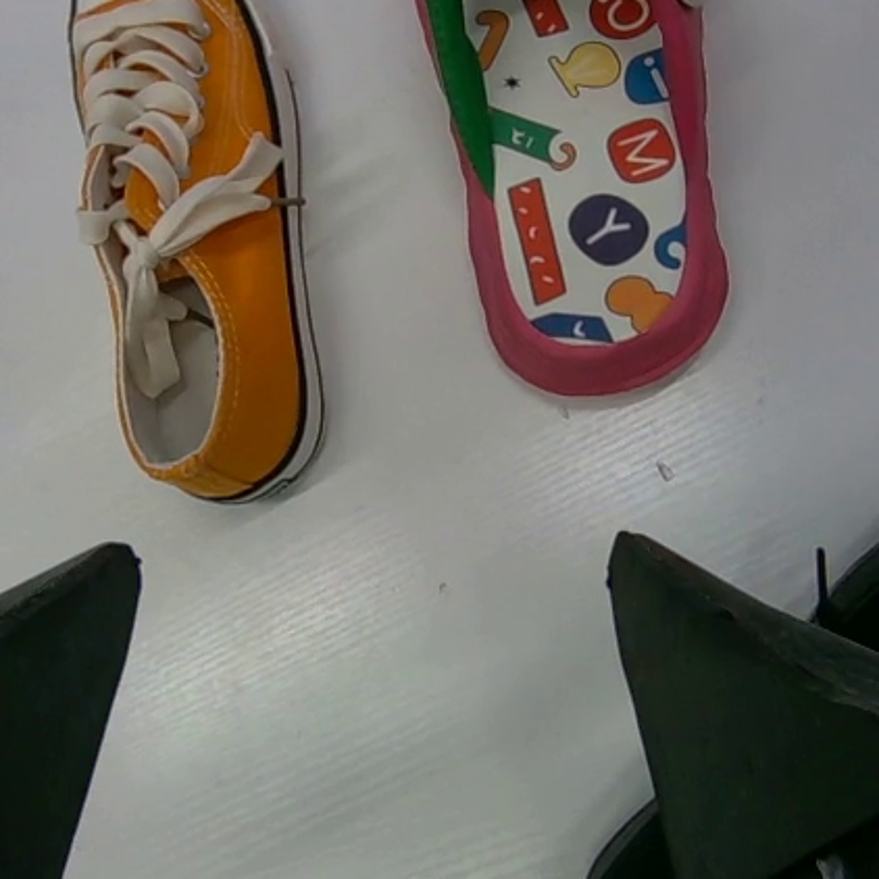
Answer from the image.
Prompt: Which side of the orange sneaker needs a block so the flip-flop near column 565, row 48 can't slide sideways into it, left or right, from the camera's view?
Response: right

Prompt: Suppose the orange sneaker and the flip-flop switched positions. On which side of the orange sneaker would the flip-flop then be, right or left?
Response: left

